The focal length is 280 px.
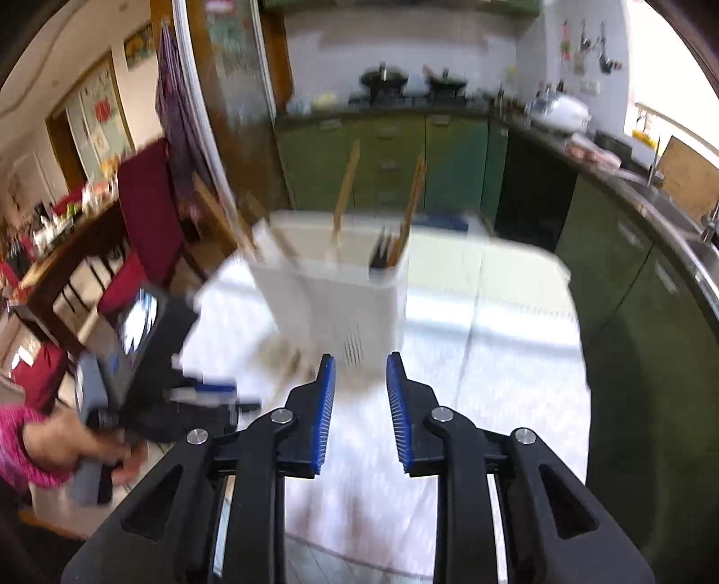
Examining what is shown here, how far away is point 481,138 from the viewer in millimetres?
1353

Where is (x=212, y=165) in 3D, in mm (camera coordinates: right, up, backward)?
(-549, 501, -867)

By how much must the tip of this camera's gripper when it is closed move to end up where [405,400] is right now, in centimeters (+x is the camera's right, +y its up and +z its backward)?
(1.5, 0.1, 4.1)

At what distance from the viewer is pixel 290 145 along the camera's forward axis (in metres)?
1.49

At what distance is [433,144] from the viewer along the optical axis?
143.3 centimetres

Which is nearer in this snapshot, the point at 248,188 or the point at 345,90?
the point at 248,188

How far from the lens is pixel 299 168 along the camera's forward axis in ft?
5.27

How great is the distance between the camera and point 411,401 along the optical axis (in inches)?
3.45

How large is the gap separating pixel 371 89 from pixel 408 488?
188.5 centimetres

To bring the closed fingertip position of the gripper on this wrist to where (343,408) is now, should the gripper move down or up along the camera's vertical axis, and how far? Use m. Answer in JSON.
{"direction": "down", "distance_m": 0.082}

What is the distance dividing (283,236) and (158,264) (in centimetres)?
105.1

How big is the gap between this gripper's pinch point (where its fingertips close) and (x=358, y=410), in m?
0.17

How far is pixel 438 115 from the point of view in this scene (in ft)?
4.24

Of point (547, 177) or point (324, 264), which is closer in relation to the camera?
point (324, 264)

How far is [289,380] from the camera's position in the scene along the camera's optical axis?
12.14 inches

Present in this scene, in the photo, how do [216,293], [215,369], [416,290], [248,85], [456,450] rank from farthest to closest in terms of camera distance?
[248,85]
[216,293]
[416,290]
[215,369]
[456,450]

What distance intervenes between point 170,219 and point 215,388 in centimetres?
120.2

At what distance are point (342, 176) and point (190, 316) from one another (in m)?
1.67

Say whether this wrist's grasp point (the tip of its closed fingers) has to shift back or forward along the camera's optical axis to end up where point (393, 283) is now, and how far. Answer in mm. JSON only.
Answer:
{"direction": "forward", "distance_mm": 59}

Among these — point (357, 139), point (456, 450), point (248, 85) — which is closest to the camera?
point (456, 450)

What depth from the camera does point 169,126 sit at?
0.81m

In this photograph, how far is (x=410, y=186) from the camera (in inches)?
65.56

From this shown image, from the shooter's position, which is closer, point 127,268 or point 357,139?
point 127,268

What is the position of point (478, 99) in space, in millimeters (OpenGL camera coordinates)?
(892, 1448, -1499)

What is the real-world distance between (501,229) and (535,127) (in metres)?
0.64

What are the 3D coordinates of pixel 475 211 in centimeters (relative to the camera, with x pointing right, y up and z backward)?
(84.1, 60.2, -176.6)

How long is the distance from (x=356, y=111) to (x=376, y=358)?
5.025ft
